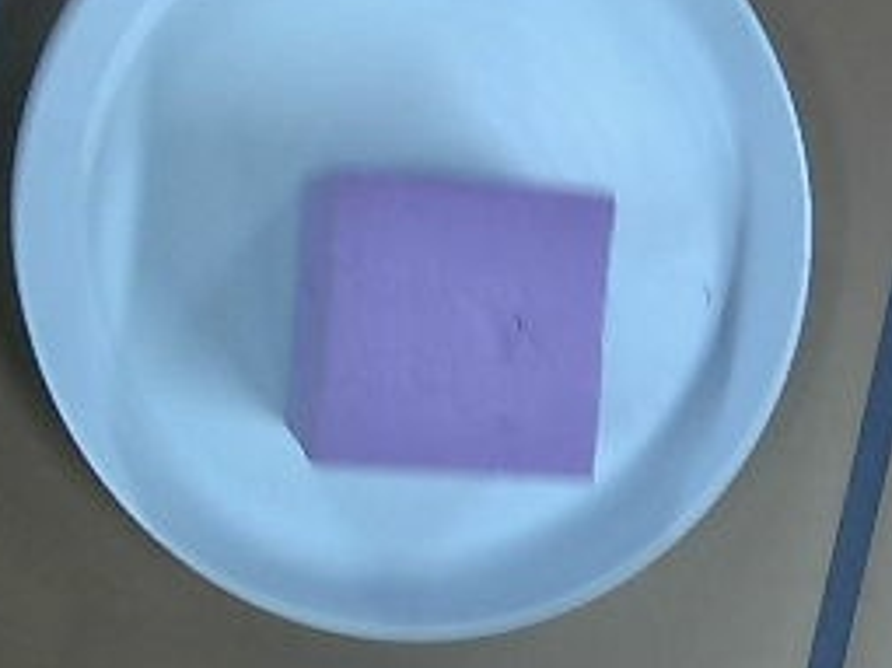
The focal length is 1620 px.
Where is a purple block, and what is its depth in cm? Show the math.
Location: (449, 292)
Edge pixels: (441, 467), (462, 181)
Apparent size = √((462 - 441)² + (467 - 181)²) = 287 px
Real size ≈ 6.2 cm
Depth = focal length × real size / apparent size = 1620 × 6.2 / 287 = 35.0 cm
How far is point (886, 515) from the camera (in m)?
0.440
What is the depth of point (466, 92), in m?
0.390
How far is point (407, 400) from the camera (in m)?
0.350
